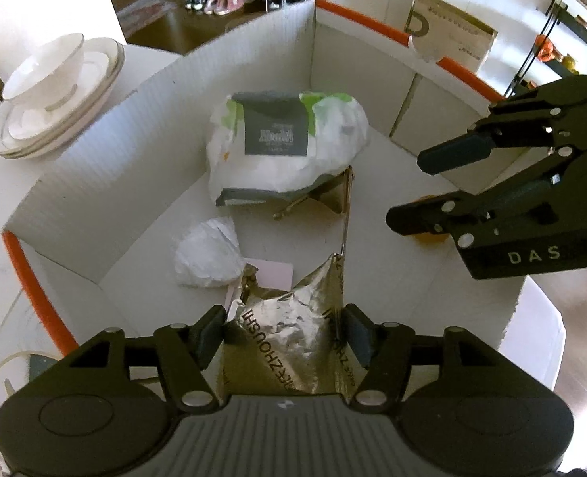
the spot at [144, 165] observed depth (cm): 18
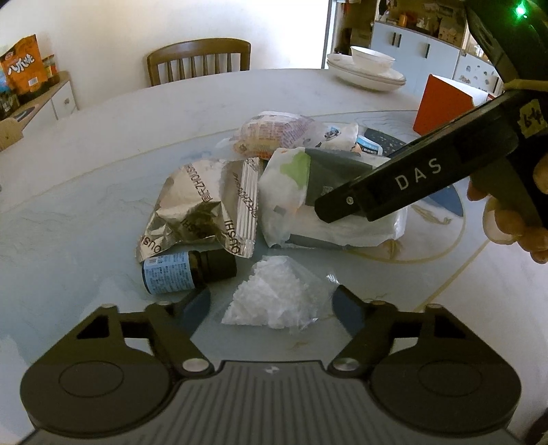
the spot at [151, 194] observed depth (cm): 23
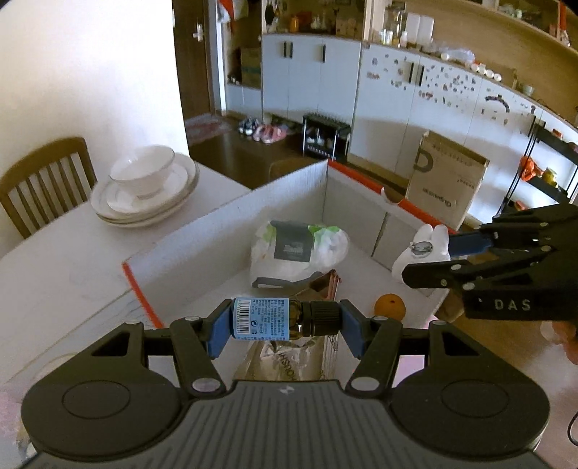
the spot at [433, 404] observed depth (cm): 5
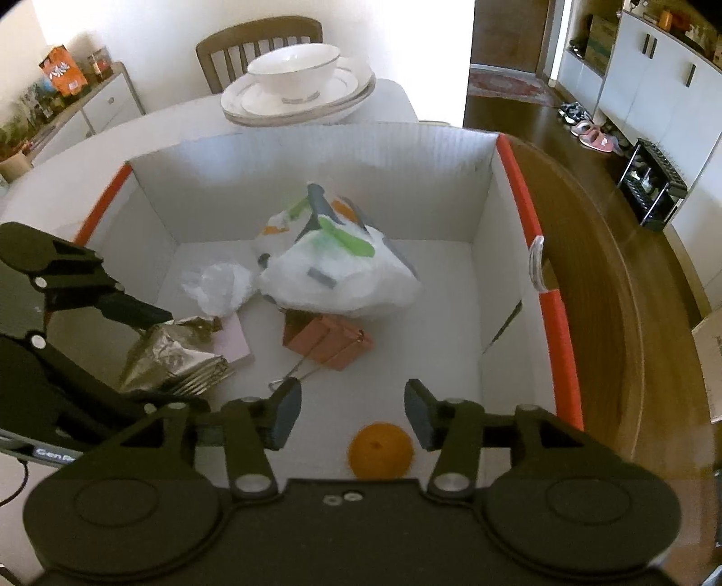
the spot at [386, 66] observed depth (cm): 95
